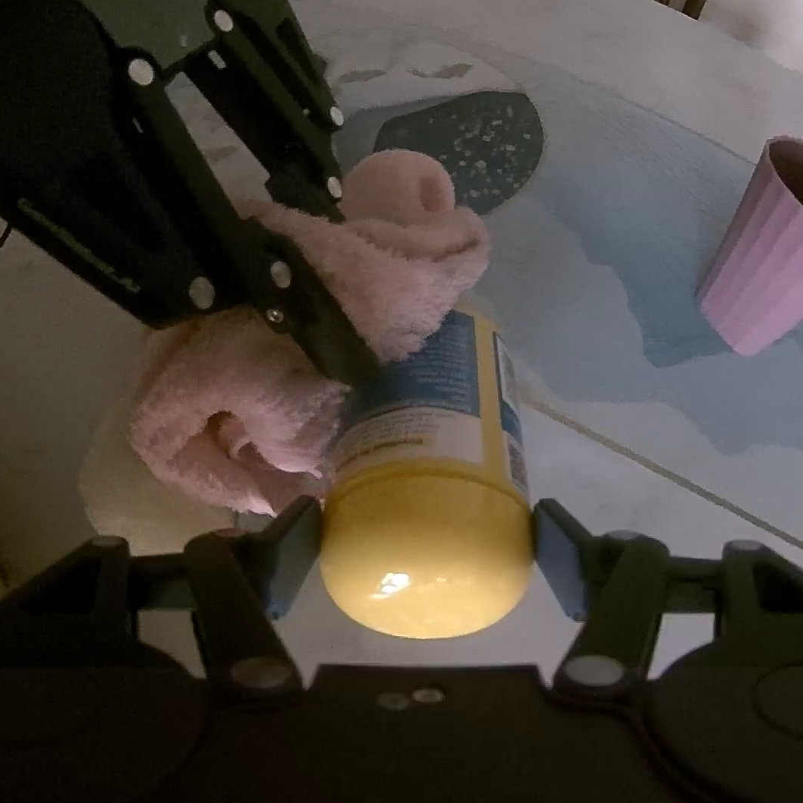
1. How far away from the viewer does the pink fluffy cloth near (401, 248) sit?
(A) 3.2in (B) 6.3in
B
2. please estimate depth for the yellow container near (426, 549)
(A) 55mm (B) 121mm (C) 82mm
B
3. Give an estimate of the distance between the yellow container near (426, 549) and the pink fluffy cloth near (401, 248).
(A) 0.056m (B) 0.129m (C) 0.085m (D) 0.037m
C
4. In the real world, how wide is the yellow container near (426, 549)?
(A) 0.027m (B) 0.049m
B
